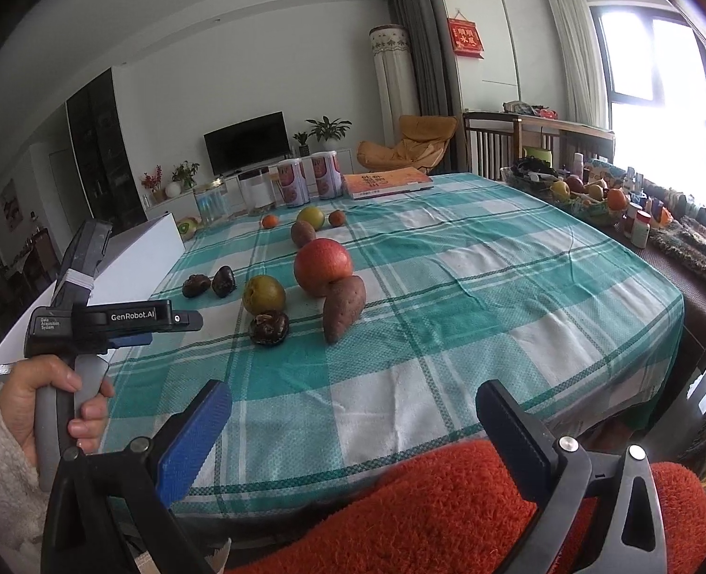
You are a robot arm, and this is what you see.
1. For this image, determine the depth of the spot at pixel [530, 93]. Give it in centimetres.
204.7 cm.
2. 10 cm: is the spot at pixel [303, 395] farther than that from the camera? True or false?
True.
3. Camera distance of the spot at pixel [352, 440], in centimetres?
18.4 cm.
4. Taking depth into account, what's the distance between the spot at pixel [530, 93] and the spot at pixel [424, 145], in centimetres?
153.5 cm.
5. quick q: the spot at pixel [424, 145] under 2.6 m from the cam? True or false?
True.
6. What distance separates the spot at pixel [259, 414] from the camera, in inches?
8.3 in.
